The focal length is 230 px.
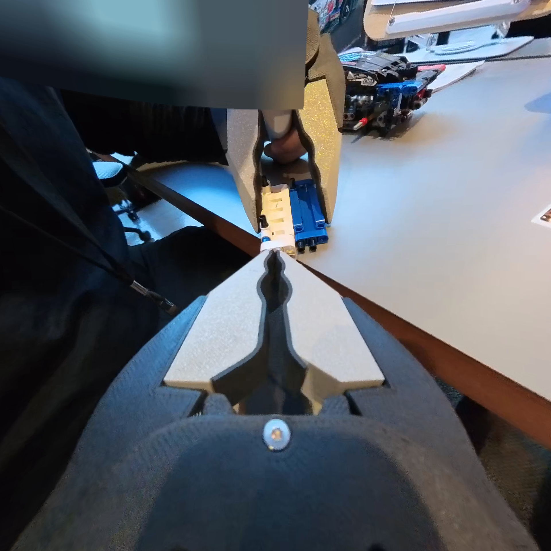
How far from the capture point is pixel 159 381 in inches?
2.52

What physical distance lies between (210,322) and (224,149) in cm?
14.7

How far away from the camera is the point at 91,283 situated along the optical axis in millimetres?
195

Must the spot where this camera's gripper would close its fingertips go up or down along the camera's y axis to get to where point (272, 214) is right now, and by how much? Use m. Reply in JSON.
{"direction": "up", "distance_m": 0.036}

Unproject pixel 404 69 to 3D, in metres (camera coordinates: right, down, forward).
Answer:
(0.140, -0.223, 0.250)

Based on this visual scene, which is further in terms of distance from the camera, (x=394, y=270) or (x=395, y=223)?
(x=395, y=223)

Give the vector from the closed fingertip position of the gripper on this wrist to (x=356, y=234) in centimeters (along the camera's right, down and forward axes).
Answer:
(6.0, -1.6, 1.6)

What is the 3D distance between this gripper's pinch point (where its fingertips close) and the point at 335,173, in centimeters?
7.8

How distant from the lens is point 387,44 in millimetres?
629

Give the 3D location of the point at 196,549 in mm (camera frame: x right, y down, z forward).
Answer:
(-12, 43, 36)

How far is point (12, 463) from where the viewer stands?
134 mm

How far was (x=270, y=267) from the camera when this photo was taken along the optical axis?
0.404 ft

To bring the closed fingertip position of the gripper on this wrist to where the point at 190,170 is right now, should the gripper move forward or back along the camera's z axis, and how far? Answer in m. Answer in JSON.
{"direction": "forward", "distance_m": 0.164}

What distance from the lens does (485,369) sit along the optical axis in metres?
0.099

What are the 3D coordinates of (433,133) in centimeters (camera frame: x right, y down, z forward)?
(17.6, -15.9, 25.8)

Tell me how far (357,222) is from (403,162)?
0.344 feet

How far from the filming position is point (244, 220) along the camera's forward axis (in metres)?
0.208

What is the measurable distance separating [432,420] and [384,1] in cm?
73.2

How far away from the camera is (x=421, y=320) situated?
0.116 meters

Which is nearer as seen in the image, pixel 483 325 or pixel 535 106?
pixel 483 325

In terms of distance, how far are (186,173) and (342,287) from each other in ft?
0.904

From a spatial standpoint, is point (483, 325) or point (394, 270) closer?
point (483, 325)

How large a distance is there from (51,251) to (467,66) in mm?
636

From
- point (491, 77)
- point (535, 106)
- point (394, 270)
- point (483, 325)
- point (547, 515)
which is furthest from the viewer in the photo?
point (547, 515)

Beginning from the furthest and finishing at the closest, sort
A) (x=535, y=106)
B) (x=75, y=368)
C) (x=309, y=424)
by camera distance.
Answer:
(x=535, y=106) > (x=75, y=368) > (x=309, y=424)

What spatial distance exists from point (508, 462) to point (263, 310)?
84.0 cm

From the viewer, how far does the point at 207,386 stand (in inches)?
2.49
